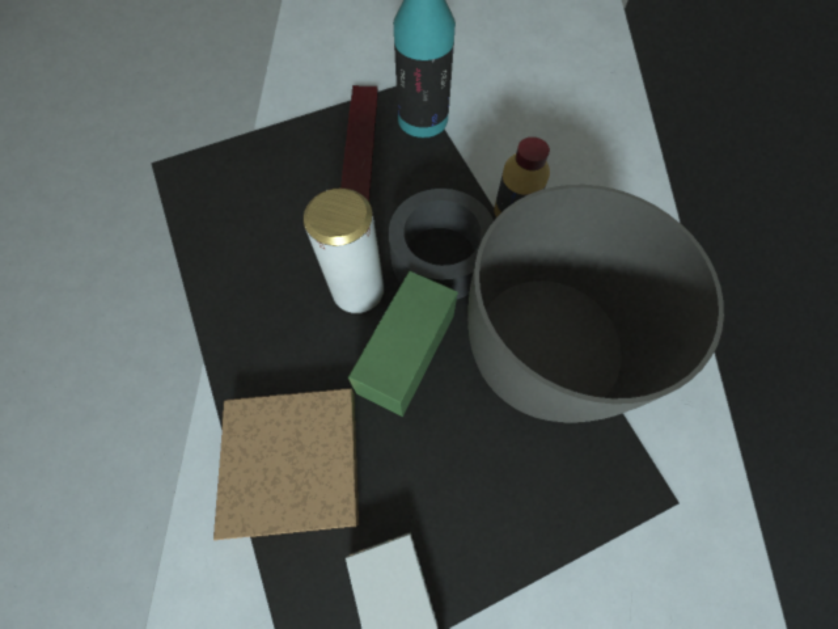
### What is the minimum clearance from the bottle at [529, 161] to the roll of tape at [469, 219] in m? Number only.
0.029

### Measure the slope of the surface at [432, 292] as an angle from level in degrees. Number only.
0

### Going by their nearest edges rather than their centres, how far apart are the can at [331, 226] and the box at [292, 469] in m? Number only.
0.081

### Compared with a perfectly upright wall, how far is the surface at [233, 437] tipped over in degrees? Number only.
90

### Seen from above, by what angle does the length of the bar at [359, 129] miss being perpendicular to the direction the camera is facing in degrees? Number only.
89

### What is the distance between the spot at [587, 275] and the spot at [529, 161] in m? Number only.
0.124

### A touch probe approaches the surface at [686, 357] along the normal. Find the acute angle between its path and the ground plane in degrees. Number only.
1

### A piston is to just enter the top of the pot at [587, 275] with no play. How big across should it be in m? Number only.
0.167

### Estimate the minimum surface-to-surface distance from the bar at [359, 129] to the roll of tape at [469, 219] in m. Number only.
0.052

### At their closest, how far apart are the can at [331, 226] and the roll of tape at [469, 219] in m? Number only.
0.016

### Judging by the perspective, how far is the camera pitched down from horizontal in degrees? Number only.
66

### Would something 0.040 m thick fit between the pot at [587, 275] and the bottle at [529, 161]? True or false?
True.

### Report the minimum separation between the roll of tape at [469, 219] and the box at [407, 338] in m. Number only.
0.004

